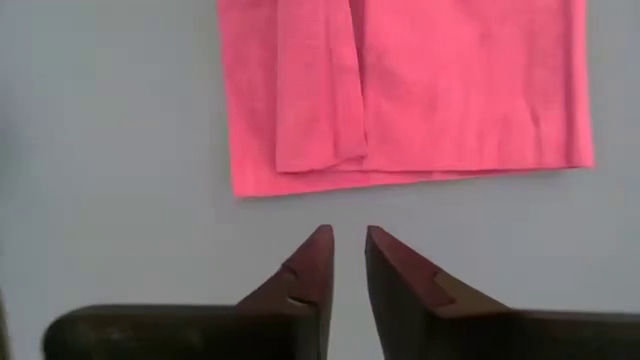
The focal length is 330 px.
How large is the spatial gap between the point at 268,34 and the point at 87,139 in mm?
136

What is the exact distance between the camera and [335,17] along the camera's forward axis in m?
0.199

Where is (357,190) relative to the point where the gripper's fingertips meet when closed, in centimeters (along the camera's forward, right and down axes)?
(9.7, 1.2, -1.3)

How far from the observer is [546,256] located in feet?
0.669

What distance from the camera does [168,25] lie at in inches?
8.07

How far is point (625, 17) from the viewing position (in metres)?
0.195

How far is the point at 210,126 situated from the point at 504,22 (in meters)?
0.193

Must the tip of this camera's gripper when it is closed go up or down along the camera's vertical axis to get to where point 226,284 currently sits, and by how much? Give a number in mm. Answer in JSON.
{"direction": "down", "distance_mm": 49}

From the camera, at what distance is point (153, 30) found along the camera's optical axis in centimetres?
20.5

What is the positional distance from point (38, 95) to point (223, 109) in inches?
4.82

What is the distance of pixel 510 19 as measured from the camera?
19.7 cm

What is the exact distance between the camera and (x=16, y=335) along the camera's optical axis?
0.717ft

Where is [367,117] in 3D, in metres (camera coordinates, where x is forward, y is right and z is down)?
(0.201, 0.028, -0.039)

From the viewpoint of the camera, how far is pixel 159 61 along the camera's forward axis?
20.6cm

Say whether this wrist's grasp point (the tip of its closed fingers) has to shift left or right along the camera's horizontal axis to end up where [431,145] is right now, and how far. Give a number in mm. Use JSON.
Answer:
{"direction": "right", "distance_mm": 57}

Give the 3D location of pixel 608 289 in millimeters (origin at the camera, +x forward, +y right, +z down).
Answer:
(204, 180, 68)

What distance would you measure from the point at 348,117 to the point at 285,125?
0.129 ft

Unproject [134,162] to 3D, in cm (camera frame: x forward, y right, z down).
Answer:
(21.0, -12.2, -1.2)

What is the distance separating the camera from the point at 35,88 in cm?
21.0

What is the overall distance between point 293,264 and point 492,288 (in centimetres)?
18.1

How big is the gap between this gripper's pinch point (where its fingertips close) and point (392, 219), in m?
0.103

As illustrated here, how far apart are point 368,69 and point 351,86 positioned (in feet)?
0.048
